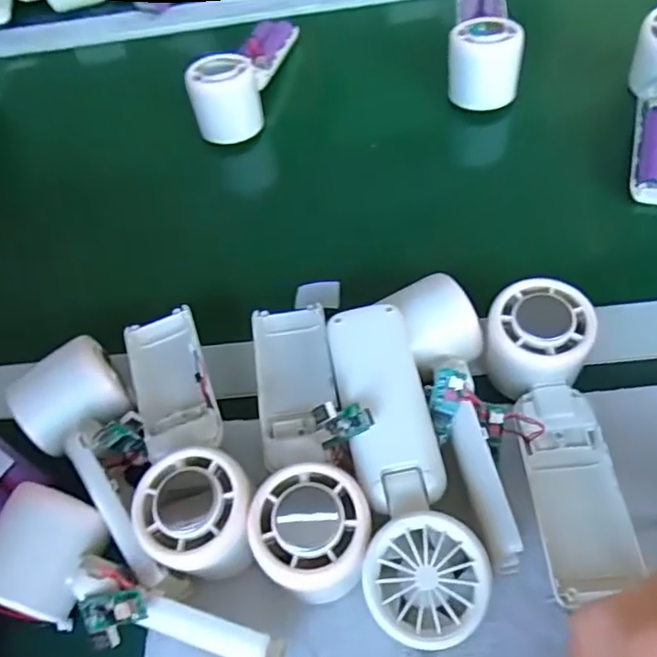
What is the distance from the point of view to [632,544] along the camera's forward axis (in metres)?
0.292

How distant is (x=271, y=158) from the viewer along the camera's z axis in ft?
1.854

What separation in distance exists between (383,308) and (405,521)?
11.3 centimetres

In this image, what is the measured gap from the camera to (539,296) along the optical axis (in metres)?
0.341

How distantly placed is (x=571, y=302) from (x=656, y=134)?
0.200 m

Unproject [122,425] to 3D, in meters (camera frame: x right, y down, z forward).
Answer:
(-0.113, 0.053, 0.334)

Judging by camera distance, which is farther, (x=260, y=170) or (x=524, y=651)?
(x=260, y=170)

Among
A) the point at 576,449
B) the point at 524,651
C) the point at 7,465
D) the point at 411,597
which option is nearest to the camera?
the point at 411,597

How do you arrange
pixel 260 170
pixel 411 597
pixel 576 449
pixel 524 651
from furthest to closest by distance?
pixel 260 170, pixel 576 449, pixel 524 651, pixel 411 597

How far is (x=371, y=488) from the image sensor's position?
0.292 meters

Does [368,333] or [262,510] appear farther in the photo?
[368,333]

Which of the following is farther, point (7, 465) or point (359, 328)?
point (7, 465)

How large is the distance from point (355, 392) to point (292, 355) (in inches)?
2.98

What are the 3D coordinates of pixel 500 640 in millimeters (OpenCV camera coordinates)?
(81, 148, 289)

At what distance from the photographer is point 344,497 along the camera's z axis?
0.939 ft

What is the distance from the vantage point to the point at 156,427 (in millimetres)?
346

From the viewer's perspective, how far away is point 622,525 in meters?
0.299

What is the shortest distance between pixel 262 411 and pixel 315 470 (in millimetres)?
59

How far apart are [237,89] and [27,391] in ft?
0.973

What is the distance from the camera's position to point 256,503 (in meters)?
0.286

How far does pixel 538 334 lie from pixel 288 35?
41.4cm

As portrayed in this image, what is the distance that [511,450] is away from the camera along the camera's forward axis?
0.323 metres

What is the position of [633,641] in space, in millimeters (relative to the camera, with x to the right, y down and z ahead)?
(97, 100, 195)
